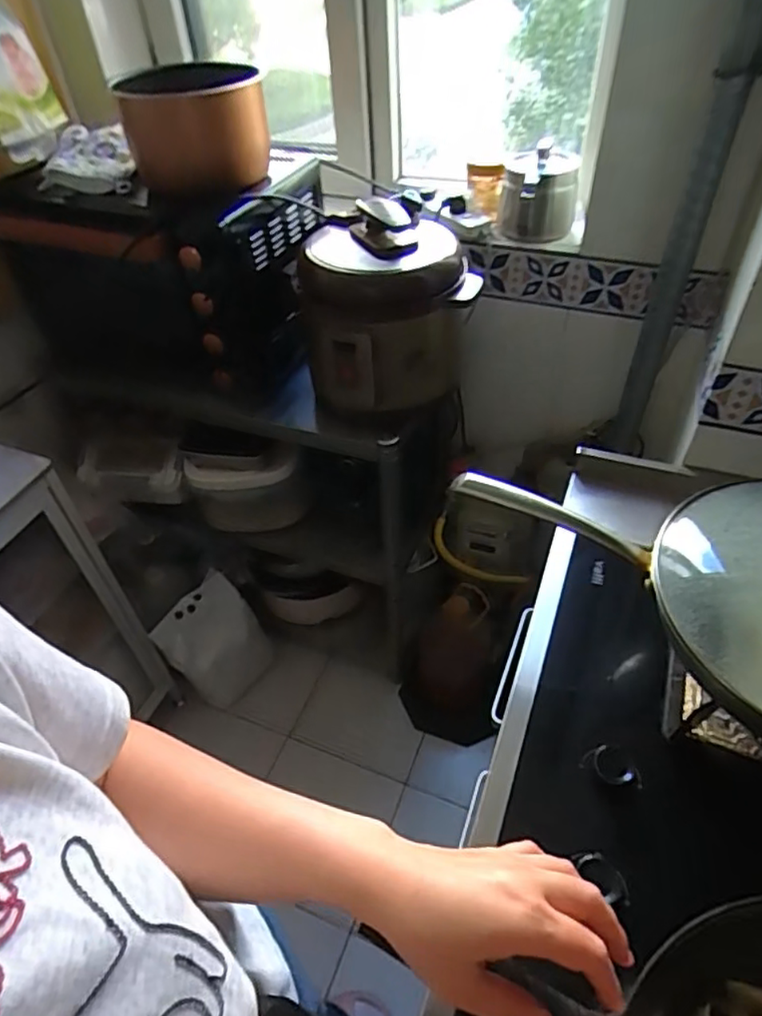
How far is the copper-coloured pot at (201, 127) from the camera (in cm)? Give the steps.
Opposite edges: (123, 127), (269, 128)
Real size ~ 21.4 cm
Size in the image = sqrt((269 - 123)**2 + (128 - 127)**2) = 146 px
Focal length ~ 610 px
Distance = focal length * real size / size in the image = 610 * 21.4 / 146 = 89.4 cm
